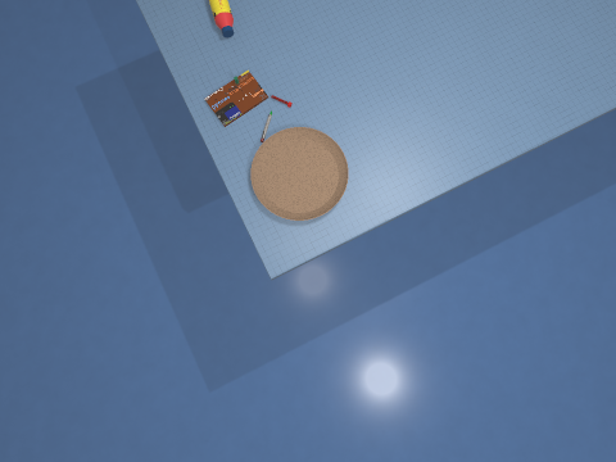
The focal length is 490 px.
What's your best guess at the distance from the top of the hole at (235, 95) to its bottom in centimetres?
0.3

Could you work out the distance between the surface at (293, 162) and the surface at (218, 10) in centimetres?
43.1

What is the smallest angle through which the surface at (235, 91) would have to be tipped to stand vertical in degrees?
84

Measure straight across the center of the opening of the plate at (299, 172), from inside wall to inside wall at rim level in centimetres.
23.1

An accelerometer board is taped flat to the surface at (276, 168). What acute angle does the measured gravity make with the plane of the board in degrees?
90

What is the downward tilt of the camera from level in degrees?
79

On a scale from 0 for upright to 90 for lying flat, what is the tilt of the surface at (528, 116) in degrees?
90

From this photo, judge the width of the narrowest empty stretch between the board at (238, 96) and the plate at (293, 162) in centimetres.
9.7

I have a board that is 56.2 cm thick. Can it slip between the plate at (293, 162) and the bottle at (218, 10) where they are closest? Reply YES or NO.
NO

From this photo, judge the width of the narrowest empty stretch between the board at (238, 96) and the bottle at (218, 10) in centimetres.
10.3

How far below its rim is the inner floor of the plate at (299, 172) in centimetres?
1.9

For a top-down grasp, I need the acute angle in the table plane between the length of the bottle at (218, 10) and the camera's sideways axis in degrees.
73

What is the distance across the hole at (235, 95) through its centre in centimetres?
4.4

